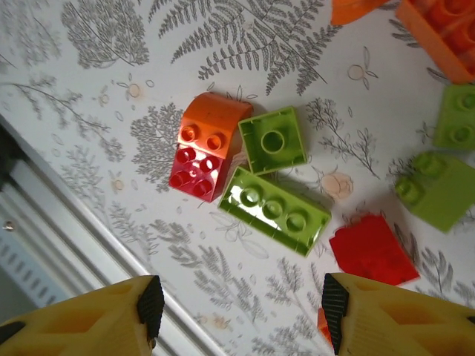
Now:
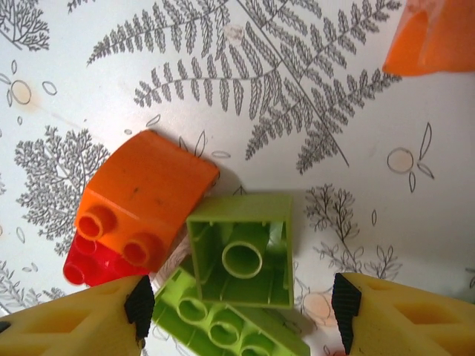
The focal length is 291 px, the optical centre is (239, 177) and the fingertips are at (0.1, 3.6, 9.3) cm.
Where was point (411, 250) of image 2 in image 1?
[379, 127]
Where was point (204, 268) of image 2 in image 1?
[252, 154]
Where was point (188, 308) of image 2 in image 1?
[247, 197]
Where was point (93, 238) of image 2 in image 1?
[189, 142]
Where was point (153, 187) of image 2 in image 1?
[217, 111]
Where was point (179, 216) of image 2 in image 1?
[233, 123]
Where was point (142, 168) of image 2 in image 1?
[209, 105]
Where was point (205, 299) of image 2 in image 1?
[255, 173]
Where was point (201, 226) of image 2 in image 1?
[246, 126]
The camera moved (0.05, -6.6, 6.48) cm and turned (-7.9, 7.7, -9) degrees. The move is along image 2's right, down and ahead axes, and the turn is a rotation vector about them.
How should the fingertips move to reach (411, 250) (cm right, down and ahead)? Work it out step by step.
Same point in image 1: (379, 127)
Lens distortion: small
With the camera's turn undone = (379, 127) rotated by (7.9, -7.7, 9) degrees = (346, 108)
Disparity in y = 108 - 250 = -142 px
Pixels from centre = 108 - 177 = -69 px
Depth = (focal length * move down - pixels from centre * move ahead) / disparity = (291 * (-6.6) - (-69) * 6.48) / (-142) = (-1920.6 - (-447.12)) / (-142) = -1473.48 / (-142) = 10.4 cm
Right of the camera = (x - centre x) * depth / focal length = (411 - 239) * 10.4 / 291 = 6.1 cm
Down from the camera = (y - centre y) * depth / focal length = (250 - 177) * 10.4 / 291 = 2.6 cm
From the fingertips = (right, down, depth) - fingertips = (6.1, 2.6, 10.4) - (0.1, 3.6, 9.3) = (6.0, -1.0, 1.1) cm
Would the fingertips close on that exact spot? no
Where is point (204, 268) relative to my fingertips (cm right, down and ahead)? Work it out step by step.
Same point in image 1: (252, 154)
Lens distortion: small
With the camera's turn undone = (252, 154) rotated by (7.9, -7.7, 9) degrees = (220, 112)
Disparity in y = 112 - 268 = -156 px
Pixels from centre = 112 - 177 = -65 px
Depth = (focal length * move down - pixels from centre * move ahead) / disparity = (291 * (-6.6) - (-65) * 6.48) / (-156) = (-1920.6 - (-421.2)) / (-156) = -1499.4 / (-156) = 9.6 cm
Right of the camera = (x - centre x) * depth / focal length = (204 - 239) * 9.6 / 291 = -1.2 cm
Down from the camera = (y - centre y) * depth / focal length = (268 - 177) * 9.6 / 291 = 3.0 cm
From the fingertips = (right, down, depth) - fingertips = (-1.2, 3.0, 9.6) - (0.1, 3.6, 9.3) = (-1.3, -0.6, 0.3) cm
Would the fingertips close on that exact spot? maybe
